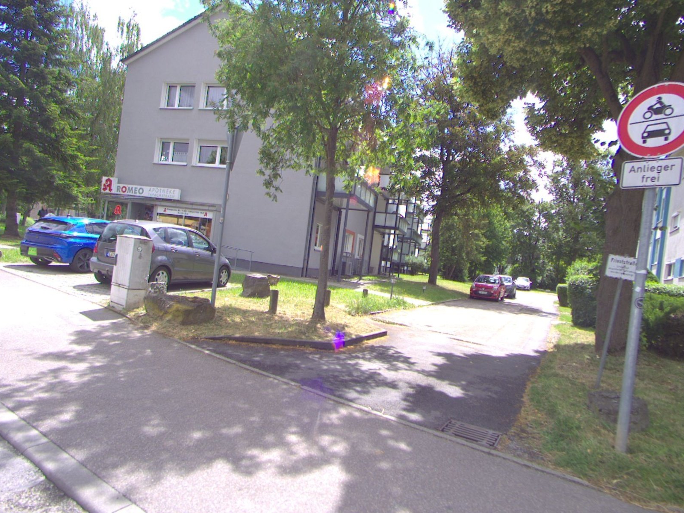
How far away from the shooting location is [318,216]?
809 inches

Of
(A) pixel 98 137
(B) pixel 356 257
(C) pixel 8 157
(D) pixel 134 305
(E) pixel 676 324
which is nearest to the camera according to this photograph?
(D) pixel 134 305

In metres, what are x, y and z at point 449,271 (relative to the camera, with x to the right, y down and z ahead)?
(12.74, 1.68, 49.91)

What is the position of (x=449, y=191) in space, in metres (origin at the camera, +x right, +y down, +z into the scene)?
(6.67, -3.86, 26.23)

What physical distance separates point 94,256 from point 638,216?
445 inches

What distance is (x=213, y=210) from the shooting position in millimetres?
20154

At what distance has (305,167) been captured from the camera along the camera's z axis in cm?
1041

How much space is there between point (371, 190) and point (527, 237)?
45.1 metres

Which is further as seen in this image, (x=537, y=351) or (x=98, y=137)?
(x=98, y=137)

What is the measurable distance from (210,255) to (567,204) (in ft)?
203

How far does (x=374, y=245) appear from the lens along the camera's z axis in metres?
35.0

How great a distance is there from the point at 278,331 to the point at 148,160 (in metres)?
18.7

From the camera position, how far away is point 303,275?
63.8 ft

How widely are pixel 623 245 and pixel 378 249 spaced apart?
27.2 metres

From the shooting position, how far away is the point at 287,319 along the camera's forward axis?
27.7 feet

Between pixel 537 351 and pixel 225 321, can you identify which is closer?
pixel 225 321

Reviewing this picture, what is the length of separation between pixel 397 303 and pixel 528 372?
720cm

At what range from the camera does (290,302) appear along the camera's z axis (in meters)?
10.3

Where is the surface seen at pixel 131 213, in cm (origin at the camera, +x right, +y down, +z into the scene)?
(-1090, -210, 2185)

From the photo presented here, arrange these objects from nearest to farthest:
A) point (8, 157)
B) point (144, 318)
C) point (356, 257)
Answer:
point (144, 318) → point (8, 157) → point (356, 257)

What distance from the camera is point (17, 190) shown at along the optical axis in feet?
64.3

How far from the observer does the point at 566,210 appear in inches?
2264
